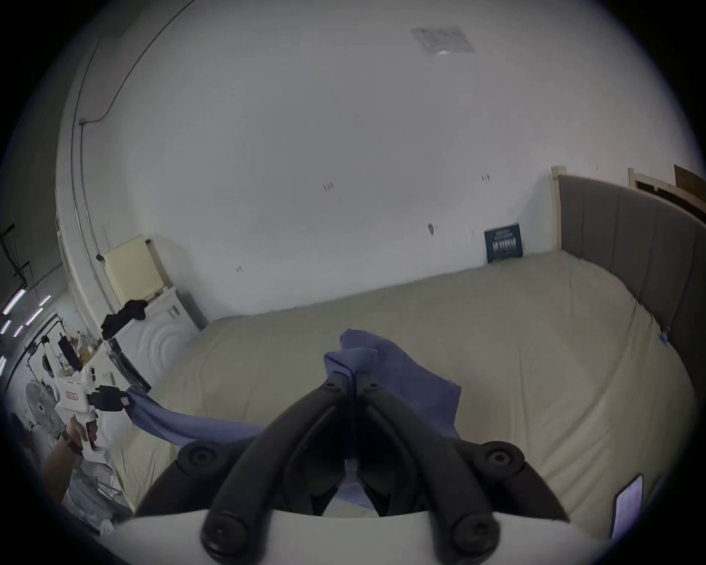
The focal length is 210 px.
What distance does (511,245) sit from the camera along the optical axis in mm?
715

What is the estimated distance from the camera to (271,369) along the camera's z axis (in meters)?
0.603

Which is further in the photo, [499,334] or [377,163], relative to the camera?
[377,163]

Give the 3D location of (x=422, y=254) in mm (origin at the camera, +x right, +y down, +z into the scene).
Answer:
(285, -117, 825)

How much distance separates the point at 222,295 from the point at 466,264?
136.5cm

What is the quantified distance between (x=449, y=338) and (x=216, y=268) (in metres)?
1.232

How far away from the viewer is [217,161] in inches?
30.40

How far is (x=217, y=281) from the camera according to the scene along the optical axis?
1.115 meters

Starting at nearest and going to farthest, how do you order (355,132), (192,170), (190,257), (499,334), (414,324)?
(499,334), (414,324), (355,132), (192,170), (190,257)

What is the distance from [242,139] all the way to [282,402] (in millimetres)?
1040

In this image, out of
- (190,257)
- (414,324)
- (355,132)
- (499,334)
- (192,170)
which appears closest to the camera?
(499,334)

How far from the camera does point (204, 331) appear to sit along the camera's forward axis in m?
1.090

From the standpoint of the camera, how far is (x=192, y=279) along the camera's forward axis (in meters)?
1.163

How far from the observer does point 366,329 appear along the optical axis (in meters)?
0.644

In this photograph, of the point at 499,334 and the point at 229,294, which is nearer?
the point at 499,334

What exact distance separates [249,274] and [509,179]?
4.272 feet

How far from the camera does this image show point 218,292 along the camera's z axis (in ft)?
3.792

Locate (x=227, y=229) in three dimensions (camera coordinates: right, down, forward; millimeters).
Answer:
(-649, -277, 937)

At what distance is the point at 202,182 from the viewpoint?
83.6 cm

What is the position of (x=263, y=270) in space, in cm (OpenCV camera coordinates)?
(-46.0, -6.6, 100.6)

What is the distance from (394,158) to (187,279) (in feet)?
4.837

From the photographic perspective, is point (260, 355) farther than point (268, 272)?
No

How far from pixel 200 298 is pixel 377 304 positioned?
1.268 metres
